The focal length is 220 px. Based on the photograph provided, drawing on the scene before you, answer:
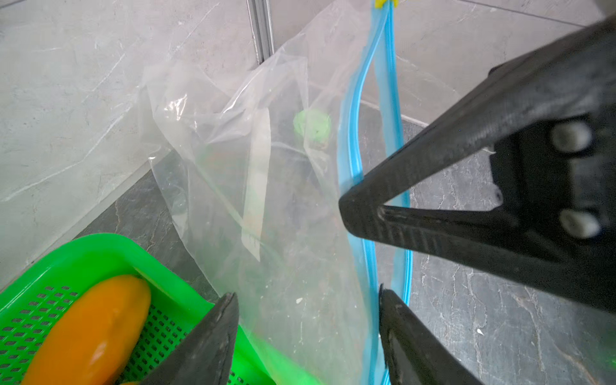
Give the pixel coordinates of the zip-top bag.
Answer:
(267, 167)

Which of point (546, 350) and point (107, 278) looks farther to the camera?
point (546, 350)

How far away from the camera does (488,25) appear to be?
1.184ft

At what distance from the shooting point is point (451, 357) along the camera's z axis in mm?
62

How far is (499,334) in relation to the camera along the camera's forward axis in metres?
0.27

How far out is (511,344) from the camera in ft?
0.86

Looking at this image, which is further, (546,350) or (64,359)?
(546,350)

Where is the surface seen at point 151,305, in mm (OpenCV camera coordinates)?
(-201, 146, 277)

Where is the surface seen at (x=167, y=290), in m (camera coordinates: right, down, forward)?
(-0.129, 0.092, 0.198)

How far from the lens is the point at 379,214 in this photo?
7.7 cm

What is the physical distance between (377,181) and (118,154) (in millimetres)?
473

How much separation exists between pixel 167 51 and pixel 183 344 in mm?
473

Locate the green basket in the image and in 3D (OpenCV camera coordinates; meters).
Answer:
(92, 242), at (-0.222, 0.056, 0.222)

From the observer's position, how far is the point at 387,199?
7.4 centimetres

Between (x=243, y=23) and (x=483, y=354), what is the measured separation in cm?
71.2

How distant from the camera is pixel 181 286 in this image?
199 mm

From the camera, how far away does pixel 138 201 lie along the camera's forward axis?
0.36 metres

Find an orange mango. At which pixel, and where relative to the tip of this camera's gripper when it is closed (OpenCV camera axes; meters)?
(89, 333), offset (-0.209, 0.084, 0.111)

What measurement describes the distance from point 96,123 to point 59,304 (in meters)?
0.24

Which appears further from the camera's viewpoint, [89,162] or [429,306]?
[89,162]
